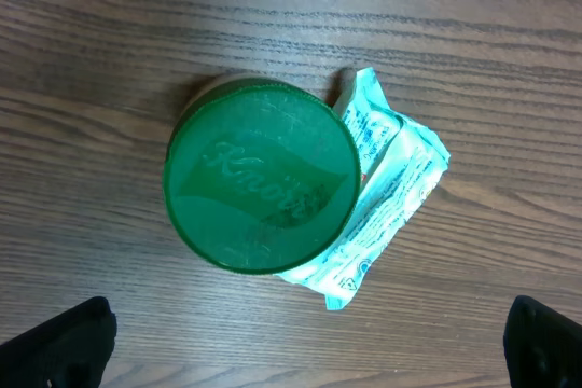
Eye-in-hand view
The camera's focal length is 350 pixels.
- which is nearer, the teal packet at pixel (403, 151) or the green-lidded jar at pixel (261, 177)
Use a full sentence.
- Looking at the teal packet at pixel (403, 151) and the green-lidded jar at pixel (261, 177), what sits nearer the lens is the green-lidded jar.
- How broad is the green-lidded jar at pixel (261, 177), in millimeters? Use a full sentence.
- The real width of the green-lidded jar at pixel (261, 177) is roughly 64mm.
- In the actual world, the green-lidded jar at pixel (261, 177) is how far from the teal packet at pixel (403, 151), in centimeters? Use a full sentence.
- From the green-lidded jar at pixel (261, 177) to the teal packet at pixel (403, 151) it is 9.2cm.
